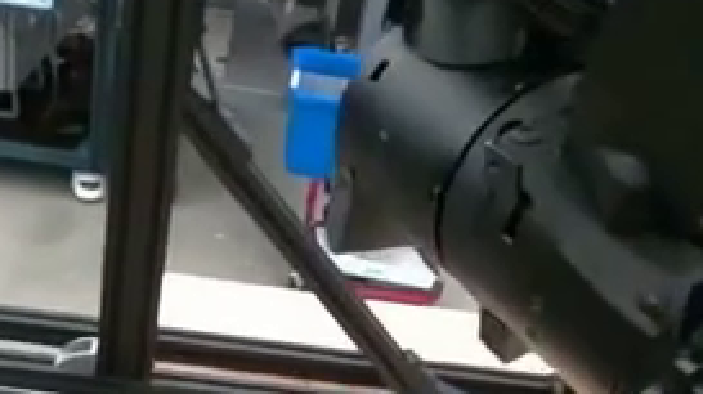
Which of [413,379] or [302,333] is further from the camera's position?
[302,333]

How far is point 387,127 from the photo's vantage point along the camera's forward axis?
19.5 centimetres

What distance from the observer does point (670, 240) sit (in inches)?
5.38

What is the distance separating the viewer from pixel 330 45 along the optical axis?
3.09 metres

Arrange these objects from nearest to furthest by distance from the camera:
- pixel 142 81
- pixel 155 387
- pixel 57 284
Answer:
pixel 142 81 → pixel 155 387 → pixel 57 284

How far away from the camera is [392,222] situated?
0.684 feet

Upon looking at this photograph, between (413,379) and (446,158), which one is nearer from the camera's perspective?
(446,158)

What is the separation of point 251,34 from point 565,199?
3162 millimetres

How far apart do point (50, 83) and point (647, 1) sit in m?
2.64

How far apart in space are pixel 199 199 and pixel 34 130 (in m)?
0.54

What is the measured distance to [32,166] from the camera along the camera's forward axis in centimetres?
255.0

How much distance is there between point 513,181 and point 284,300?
576 millimetres

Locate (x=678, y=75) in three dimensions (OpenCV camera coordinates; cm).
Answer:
(4.5, -1.6, 12.6)

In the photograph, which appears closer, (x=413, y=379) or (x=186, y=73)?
(x=186, y=73)

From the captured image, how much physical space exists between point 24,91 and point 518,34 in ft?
8.41

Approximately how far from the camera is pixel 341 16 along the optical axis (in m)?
3.15

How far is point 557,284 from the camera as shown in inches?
5.96

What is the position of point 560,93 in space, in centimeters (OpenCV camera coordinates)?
(3.9, -1.9, 16.9)

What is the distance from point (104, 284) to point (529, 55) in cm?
41.3

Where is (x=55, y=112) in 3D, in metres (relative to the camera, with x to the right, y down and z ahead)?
(-0.918, -0.263, 2.525)

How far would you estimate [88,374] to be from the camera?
0.56 metres

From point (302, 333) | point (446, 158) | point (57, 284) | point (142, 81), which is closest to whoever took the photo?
point (446, 158)

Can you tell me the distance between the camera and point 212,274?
222.8 cm
